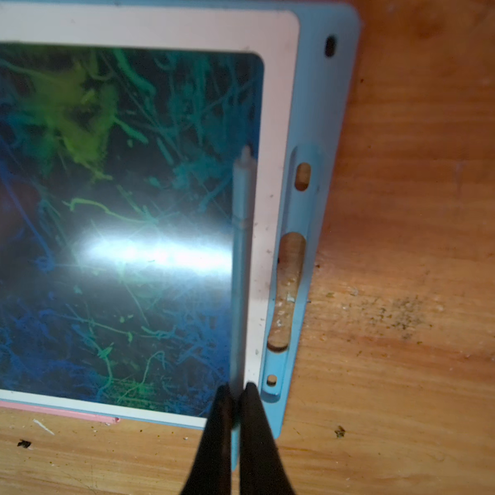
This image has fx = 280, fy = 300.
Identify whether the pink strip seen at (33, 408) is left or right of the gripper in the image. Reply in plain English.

That's left.

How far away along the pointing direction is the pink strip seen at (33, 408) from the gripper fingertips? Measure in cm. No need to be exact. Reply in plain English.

About 5 centimetres, forward only.

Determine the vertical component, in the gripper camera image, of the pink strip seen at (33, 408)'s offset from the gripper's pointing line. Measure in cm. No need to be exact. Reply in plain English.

About 8 centimetres down.

